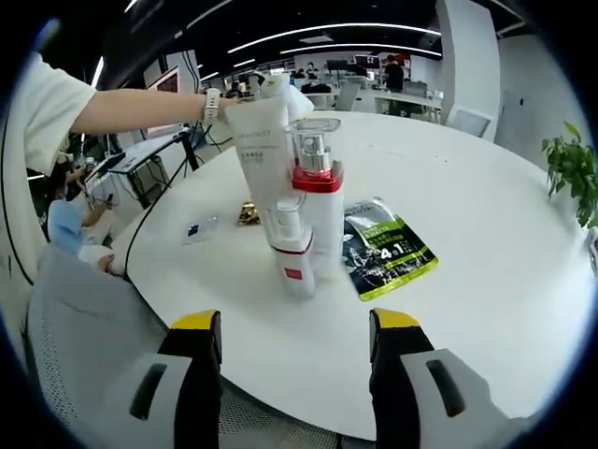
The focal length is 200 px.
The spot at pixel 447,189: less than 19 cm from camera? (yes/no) No
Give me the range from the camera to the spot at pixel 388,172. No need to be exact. Approximately 39 cm
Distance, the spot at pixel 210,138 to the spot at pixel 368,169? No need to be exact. Approximately 353 cm
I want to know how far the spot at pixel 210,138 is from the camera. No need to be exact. Approximately 313 cm
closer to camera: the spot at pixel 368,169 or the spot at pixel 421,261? The spot at pixel 421,261
